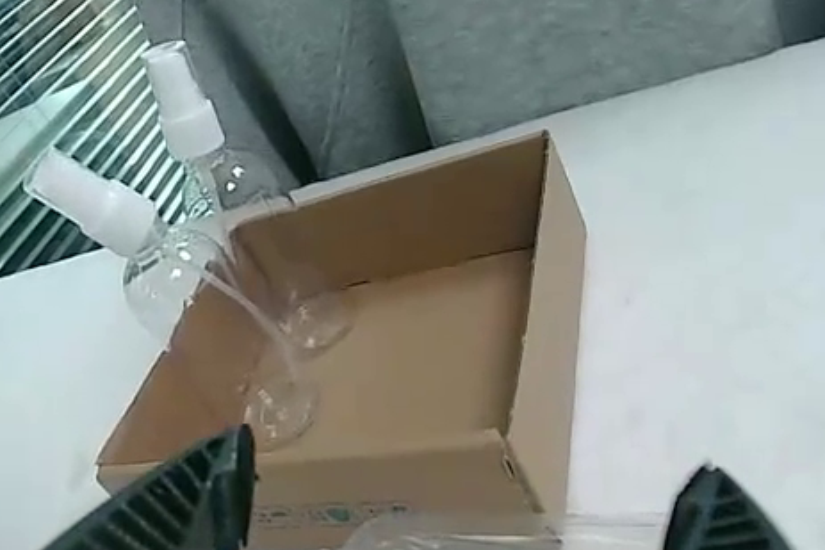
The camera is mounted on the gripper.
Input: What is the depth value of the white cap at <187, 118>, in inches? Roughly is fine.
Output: 12 inches.
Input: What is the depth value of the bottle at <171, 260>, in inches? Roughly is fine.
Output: 11 inches.
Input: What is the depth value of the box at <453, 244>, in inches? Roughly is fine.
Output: 14 inches.
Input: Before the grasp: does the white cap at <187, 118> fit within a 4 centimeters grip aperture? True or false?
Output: True.
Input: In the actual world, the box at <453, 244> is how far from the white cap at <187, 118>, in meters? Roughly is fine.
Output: 0.13 meters.
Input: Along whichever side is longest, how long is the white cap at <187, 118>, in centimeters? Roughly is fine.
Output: 4 centimeters.
